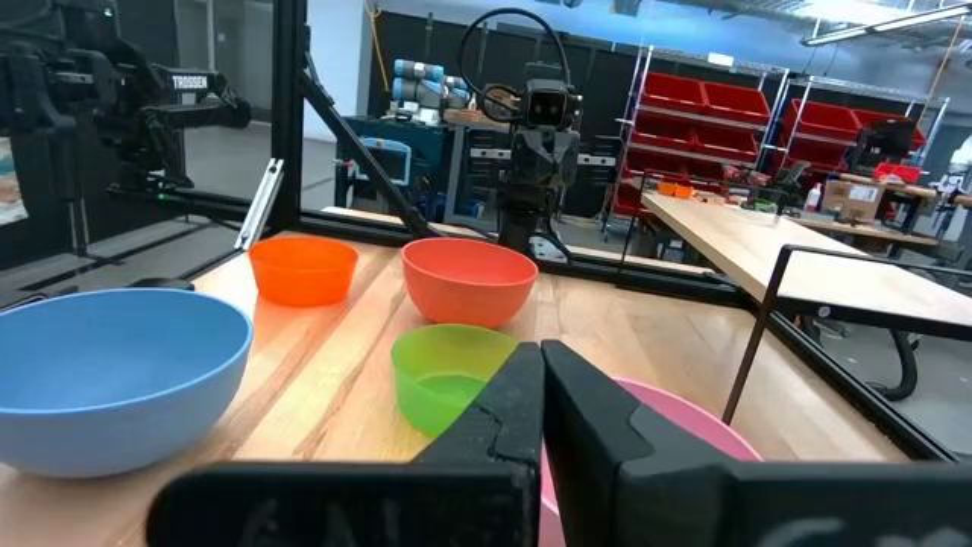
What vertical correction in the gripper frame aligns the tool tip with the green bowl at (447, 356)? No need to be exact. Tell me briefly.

It's 16 cm down.

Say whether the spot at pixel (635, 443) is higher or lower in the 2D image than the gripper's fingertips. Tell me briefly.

In the 2D image, the spot at pixel (635, 443) appears lower than the gripper's fingertips.

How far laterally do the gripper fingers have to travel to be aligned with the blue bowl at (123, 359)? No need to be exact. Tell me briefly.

27 cm left, roughly.

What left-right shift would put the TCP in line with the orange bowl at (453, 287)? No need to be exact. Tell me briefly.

My estimate is 4 cm left.

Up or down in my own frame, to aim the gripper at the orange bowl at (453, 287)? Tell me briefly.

It's down in the gripper's frame.

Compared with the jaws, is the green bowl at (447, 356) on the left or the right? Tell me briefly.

I'm going with left.

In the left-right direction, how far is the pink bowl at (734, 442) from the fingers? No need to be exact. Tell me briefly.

Roughly 13 cm right.

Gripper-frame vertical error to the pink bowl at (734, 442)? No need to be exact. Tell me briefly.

13 cm down in the wrist view.

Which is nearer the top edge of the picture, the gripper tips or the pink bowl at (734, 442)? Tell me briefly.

The gripper tips are nearer the top of the picture than the pink bowl at (734, 442).

